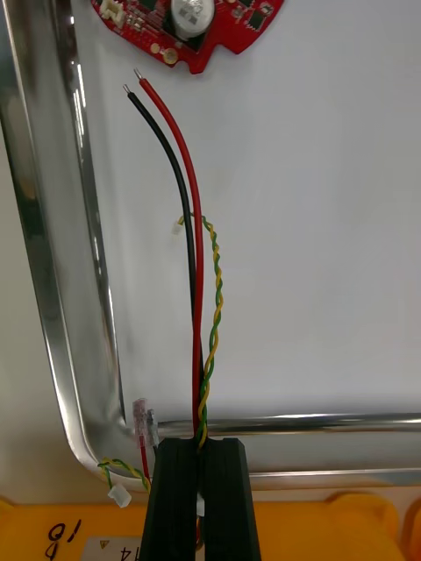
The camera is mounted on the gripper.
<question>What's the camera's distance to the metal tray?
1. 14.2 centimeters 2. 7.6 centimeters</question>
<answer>1</answer>
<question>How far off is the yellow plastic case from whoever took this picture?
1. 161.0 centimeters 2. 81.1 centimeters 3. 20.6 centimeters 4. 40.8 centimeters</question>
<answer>3</answer>
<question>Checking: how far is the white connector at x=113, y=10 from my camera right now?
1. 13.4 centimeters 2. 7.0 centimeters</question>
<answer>1</answer>
